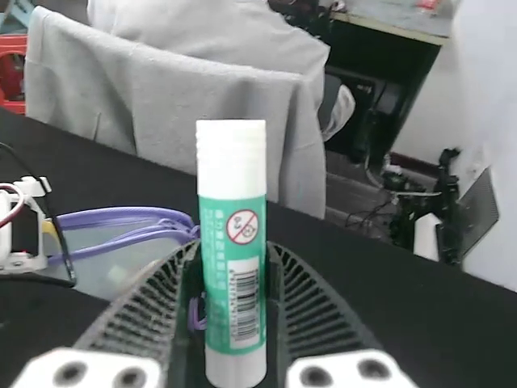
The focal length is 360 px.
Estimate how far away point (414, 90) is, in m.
1.581
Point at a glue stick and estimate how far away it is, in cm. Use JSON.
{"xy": [232, 243], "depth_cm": 12.0}
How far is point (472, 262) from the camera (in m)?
1.191
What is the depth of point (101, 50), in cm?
56.4
